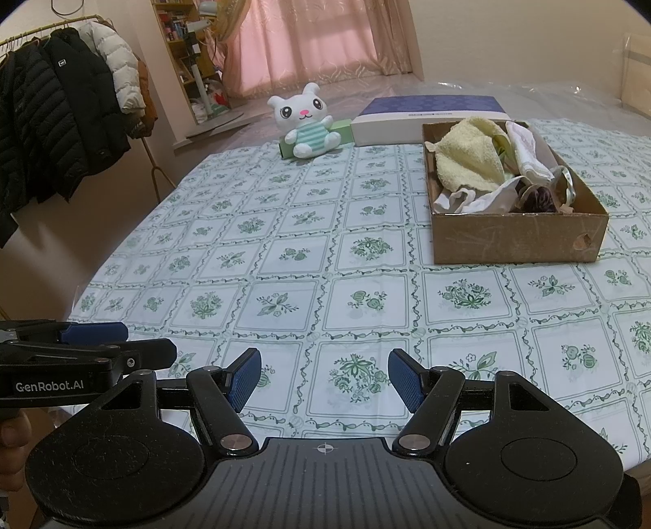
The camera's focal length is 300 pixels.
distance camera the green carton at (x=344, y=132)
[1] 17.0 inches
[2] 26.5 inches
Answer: 2
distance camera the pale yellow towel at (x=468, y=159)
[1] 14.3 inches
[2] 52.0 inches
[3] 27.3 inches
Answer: 1
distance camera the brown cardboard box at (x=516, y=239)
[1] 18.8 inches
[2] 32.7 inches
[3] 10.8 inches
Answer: 3
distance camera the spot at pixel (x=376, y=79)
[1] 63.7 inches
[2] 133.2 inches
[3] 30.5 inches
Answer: 1
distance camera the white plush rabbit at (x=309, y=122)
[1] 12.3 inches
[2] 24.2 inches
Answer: 2
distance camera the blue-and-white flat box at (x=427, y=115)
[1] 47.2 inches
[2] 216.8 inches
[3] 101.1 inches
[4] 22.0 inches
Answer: 4
